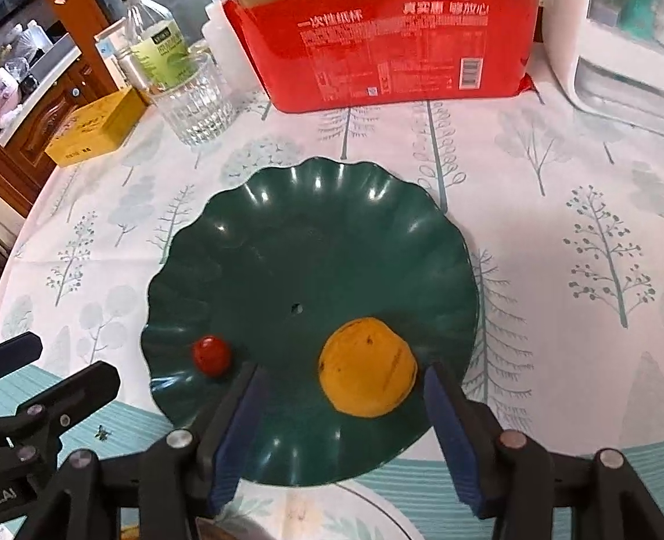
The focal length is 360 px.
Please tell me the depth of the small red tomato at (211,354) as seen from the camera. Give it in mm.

226 millimetres

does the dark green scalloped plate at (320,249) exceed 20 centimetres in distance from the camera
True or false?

true

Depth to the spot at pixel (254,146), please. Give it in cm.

35.5 centimetres

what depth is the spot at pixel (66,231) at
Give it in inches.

14.9 inches

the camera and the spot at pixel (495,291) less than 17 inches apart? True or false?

true

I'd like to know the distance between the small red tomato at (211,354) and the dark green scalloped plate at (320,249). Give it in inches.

4.3 inches

